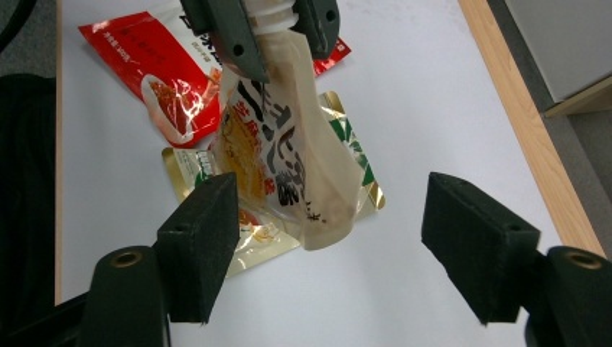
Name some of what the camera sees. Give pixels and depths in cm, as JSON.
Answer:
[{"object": "beige spouted pouch", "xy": [289, 158], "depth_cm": 11.8}]

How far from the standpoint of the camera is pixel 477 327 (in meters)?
0.301

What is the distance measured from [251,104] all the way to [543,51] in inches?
63.23

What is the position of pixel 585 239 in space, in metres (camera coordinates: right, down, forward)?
(0.357, 0.083, 0.396)

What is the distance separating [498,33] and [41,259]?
0.669 m

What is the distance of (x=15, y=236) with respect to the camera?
30.8 centimetres

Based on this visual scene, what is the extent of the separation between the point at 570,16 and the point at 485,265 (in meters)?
1.577

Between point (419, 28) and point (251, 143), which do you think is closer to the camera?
point (251, 143)

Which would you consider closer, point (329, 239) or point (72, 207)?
point (329, 239)

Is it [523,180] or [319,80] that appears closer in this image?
[319,80]

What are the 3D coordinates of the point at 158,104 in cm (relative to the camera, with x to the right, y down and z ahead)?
(-13.3, -6.3, 28.3)

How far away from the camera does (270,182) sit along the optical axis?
0.463ft

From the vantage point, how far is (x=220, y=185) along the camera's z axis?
0.289ft

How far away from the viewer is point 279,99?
0.352 ft

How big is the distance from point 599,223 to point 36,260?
167.0 cm

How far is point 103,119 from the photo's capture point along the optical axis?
277 mm

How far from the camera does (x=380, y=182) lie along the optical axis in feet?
1.073

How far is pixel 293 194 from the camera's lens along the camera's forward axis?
0.419 feet
